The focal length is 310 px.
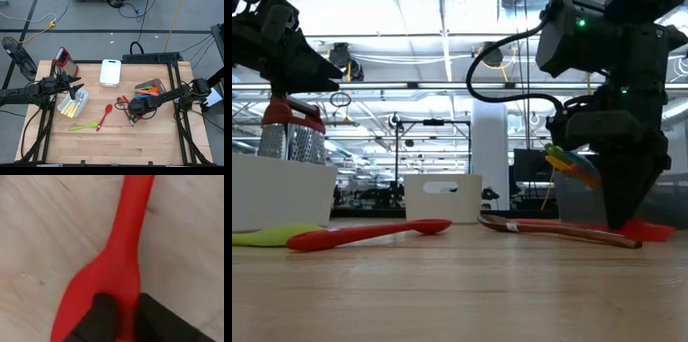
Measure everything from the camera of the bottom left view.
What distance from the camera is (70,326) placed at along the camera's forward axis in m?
0.114

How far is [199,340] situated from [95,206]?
56 mm

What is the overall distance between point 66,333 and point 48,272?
0.078 ft

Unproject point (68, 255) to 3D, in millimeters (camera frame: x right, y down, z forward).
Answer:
(-16, -1, 110)

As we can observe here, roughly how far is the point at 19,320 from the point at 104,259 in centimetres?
4.2

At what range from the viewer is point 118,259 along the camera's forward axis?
10.4cm

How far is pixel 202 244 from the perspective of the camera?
0.104 meters

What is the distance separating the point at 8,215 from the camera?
106 millimetres

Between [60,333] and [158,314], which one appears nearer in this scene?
[158,314]

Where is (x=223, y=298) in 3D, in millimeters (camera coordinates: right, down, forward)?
(38, 14, 110)

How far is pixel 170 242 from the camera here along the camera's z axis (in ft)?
0.340

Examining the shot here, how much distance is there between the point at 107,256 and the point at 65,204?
0.023 metres

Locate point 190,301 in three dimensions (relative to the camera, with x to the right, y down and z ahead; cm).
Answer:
(2.7, 1.5, 11.0)

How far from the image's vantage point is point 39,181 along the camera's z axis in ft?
0.338

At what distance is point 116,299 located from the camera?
0.340 ft

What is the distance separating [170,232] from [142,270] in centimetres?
1.6

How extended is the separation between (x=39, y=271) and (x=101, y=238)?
26mm

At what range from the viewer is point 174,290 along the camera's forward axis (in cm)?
10.9

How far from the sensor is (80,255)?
110 millimetres
